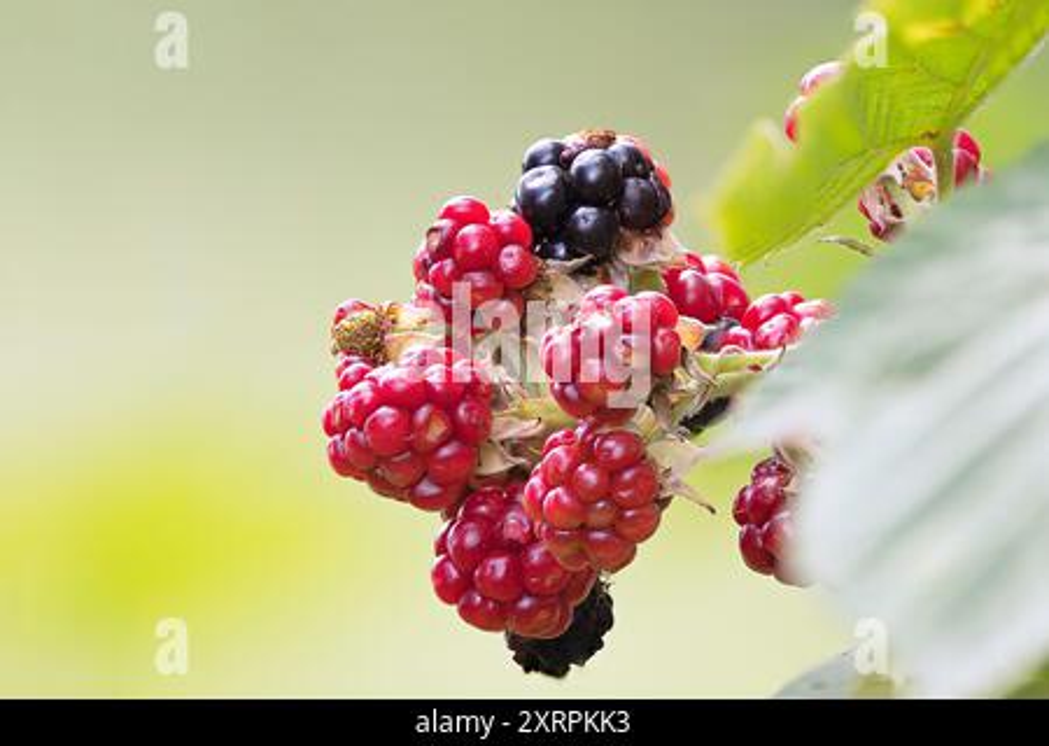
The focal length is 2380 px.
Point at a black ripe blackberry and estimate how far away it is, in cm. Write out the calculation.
Location: (590, 194)
Edge pixels: (516, 203), (667, 183)
Apparent size = √((667 − 516)² + (203 − 183)²) = 152 px
Real size ≈ 1.4 cm
Depth = focal length × real size ÷ apparent size = 2380 × 1.4 ÷ 152 = 21.9 cm
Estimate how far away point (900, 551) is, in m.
0.12
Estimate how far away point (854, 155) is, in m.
0.19
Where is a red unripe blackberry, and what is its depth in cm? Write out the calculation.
Location: (411, 427)
Edge pixels: (329, 455), (490, 397)
Apparent size = √((490 − 329)² + (455 − 397)²) = 171 px
Real size ≈ 1.5 cm
Depth = focal length × real size ÷ apparent size = 2380 × 1.5 ÷ 171 = 20.9 cm
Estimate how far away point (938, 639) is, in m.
0.11
